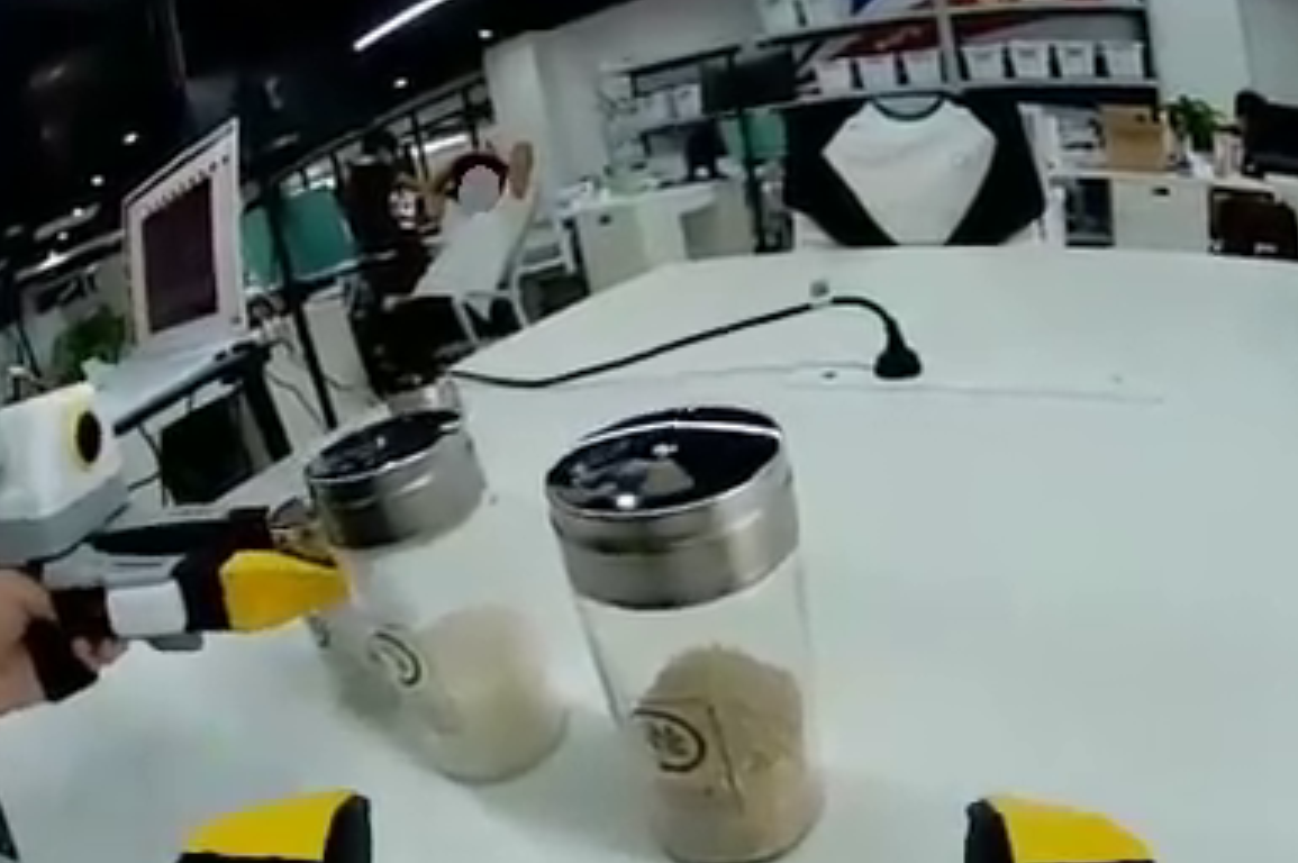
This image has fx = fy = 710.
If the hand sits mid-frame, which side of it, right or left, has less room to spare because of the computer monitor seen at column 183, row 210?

left

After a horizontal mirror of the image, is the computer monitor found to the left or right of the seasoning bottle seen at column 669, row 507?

right

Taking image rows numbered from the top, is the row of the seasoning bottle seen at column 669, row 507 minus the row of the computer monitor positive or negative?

positive

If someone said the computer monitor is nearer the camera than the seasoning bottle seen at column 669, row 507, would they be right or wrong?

wrong

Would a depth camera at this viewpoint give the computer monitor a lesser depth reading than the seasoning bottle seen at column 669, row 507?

no

